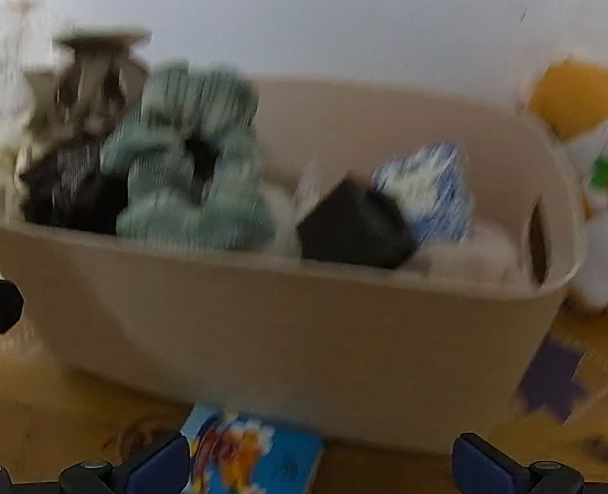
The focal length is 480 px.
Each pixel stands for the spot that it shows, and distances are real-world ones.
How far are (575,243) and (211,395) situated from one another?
18.1 centimetres

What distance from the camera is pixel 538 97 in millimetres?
296

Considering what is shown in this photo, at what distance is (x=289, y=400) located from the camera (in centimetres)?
21.1

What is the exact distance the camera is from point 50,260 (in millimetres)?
191

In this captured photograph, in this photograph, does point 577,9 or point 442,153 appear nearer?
point 442,153

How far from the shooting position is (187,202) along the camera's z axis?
199 mm

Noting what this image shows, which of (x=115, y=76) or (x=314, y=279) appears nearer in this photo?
(x=314, y=279)

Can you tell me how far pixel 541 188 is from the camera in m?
0.255

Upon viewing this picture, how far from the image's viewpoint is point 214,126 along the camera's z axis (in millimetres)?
207

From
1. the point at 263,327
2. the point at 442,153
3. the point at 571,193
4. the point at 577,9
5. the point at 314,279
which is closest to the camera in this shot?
the point at 314,279

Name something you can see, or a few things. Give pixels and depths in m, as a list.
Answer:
- tabletop [7, 424]: 0.246 m
- small blue packet [248, 468]: 0.203 m
- beige bin [292, 340]: 0.178 m

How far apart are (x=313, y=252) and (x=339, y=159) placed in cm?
15.4

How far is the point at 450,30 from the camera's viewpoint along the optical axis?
1.049ft

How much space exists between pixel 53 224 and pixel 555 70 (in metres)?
0.316

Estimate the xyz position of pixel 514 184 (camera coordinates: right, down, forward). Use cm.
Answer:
(13.3, -4.4, 29.1)

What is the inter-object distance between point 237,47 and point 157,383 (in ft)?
0.831

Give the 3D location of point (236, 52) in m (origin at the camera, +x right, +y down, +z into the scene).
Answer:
(-0.052, -0.152, 0.355)

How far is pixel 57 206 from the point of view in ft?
0.634
